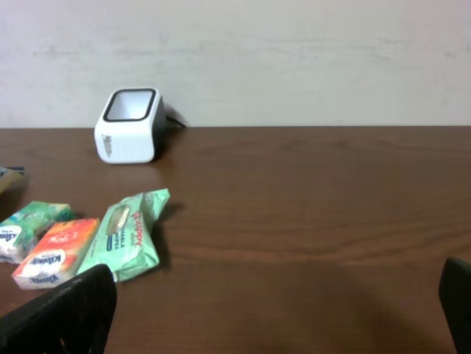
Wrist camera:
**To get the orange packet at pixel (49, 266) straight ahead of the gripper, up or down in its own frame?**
down

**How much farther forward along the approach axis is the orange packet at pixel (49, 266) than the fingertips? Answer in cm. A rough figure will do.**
15 centimetres

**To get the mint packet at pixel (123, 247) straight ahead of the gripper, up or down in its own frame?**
down

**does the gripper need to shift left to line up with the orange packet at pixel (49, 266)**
yes

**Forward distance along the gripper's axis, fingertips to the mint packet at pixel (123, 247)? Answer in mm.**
166 millimetres

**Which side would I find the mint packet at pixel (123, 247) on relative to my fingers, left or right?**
left

